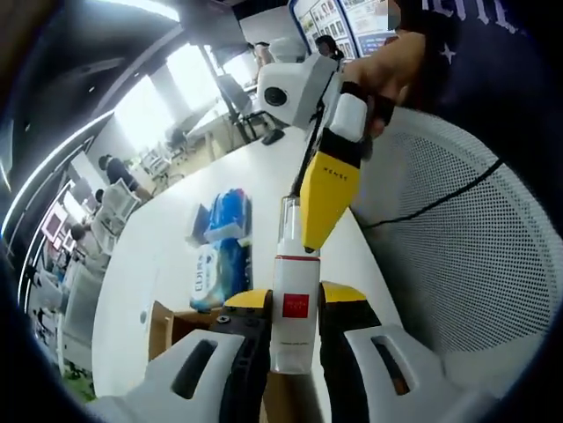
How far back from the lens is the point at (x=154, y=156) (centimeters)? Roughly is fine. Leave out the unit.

352

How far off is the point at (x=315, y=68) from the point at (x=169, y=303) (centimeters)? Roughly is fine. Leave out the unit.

52

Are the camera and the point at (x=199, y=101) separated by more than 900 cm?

no

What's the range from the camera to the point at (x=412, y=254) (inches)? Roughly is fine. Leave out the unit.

8

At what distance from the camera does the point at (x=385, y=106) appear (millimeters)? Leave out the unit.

147

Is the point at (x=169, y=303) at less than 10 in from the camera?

no

